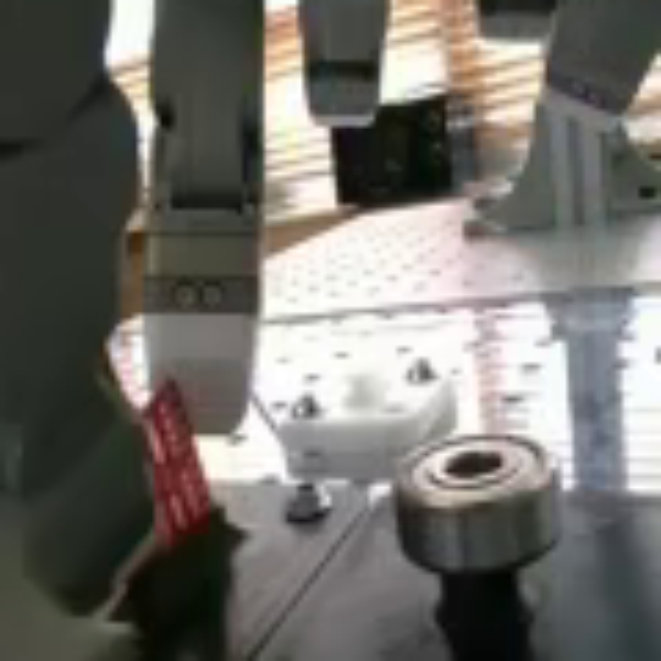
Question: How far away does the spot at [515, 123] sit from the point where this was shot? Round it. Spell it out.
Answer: two hundred fifty-eight centimetres

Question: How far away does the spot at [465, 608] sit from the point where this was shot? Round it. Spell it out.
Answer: eleven centimetres

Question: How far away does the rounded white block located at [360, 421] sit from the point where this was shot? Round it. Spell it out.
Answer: twenty centimetres

